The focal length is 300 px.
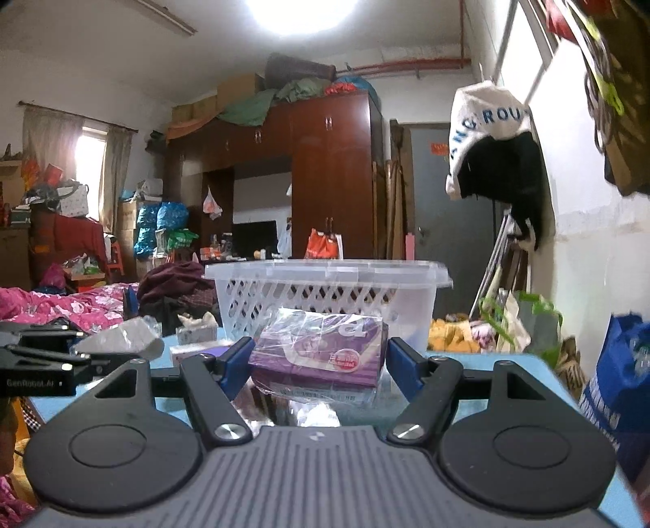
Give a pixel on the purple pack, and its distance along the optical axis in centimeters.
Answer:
[321, 351], 11.6 centimeters

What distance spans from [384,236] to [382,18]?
88.38 inches

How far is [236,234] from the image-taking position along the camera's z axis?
11.105 ft

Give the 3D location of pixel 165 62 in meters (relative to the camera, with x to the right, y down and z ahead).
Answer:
(-1.923, -2.566, 2.702)

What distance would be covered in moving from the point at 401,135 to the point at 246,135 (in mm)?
1615

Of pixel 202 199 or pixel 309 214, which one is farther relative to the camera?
pixel 202 199

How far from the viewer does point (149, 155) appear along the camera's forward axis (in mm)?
3525

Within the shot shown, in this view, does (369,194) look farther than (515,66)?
Yes

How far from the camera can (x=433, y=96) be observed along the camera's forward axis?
2.679 m

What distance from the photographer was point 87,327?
1.054m

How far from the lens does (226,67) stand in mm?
3009

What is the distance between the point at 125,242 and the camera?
125.90 inches

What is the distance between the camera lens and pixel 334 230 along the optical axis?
265.9cm

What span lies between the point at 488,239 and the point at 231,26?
3.351 m

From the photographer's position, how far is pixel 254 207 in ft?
11.461

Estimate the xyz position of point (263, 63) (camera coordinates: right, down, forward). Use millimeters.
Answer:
(-716, -2518, 3020)

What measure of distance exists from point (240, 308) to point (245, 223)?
3.372 metres

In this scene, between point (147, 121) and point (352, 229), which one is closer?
point (352, 229)
